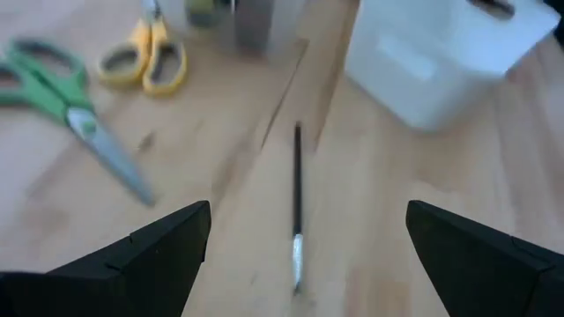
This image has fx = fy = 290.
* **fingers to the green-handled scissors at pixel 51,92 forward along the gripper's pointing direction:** 132 millimetres
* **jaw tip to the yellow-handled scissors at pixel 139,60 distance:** 233 millimetres
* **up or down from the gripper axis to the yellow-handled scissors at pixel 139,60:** up
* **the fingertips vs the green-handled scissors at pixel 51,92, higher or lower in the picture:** lower
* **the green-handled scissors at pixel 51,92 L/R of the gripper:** left
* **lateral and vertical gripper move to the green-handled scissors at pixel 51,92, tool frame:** 195 millimetres left, then 31 millimetres up
